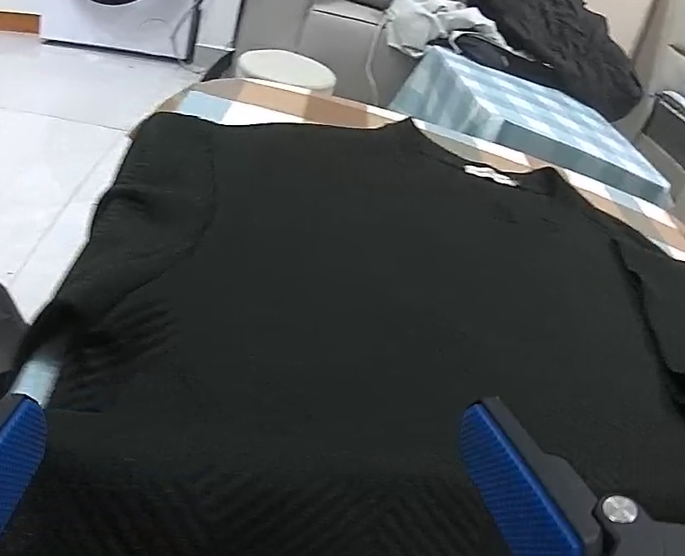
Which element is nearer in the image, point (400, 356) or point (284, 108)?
point (400, 356)

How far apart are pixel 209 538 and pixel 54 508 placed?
6.5 cm

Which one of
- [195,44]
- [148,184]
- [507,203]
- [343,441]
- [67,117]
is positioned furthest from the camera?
[195,44]

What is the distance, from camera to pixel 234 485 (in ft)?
0.69

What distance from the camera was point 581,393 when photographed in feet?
1.07

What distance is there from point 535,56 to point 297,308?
5.613ft

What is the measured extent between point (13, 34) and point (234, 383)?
2.42 metres

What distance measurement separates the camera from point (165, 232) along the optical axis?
1.052 feet

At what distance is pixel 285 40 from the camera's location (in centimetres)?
164.3

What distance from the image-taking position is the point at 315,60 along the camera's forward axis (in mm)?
1667

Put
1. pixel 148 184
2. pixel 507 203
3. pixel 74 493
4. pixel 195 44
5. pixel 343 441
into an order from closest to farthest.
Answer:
pixel 74 493
pixel 343 441
pixel 148 184
pixel 507 203
pixel 195 44

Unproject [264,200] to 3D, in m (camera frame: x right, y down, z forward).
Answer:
(-0.058, -0.059, 0.382)

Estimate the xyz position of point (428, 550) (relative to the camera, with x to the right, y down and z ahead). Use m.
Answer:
(0.044, 0.125, 0.211)

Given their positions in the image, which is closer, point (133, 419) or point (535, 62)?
point (133, 419)

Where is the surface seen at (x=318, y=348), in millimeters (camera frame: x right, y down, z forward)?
(-13, 40, 290)

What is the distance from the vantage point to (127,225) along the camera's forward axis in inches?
12.41

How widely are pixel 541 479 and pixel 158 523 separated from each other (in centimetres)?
15.9

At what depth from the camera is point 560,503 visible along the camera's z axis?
82 millimetres

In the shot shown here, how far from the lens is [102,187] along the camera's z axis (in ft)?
3.92

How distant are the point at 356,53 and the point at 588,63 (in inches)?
34.71

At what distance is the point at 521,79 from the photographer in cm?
159.3

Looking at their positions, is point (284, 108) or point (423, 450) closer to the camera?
point (423, 450)

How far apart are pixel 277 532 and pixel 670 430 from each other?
0.992 ft
